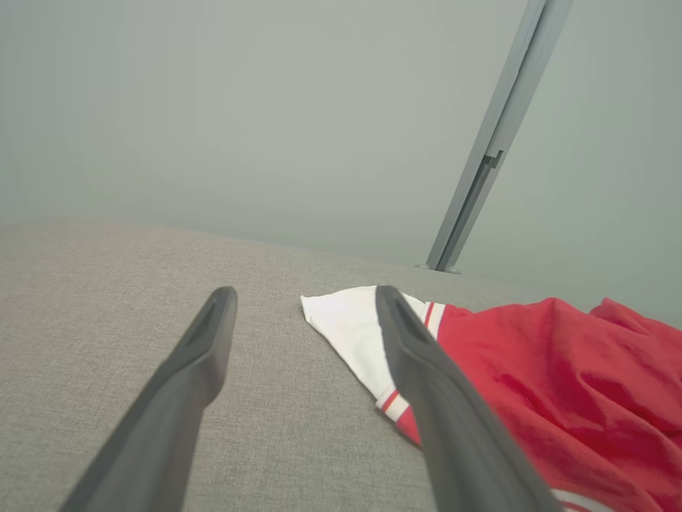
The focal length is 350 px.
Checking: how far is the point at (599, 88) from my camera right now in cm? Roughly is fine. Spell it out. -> Sixty-six centimetres
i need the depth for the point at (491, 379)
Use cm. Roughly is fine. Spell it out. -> Twenty-seven centimetres
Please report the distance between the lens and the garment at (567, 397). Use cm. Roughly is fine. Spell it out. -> Twenty-four centimetres
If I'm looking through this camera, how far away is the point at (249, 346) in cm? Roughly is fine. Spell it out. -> Twenty-six centimetres
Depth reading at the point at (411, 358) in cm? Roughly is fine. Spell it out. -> Eight centimetres
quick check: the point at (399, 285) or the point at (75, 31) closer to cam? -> The point at (399, 285)
